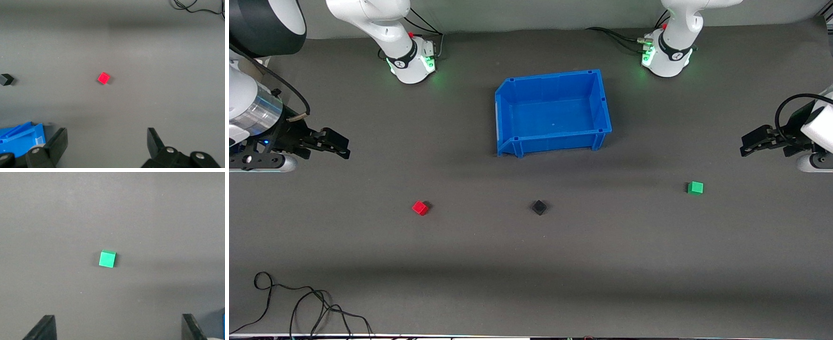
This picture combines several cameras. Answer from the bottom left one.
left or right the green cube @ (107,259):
Left
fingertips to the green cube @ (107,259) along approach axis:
16 inches
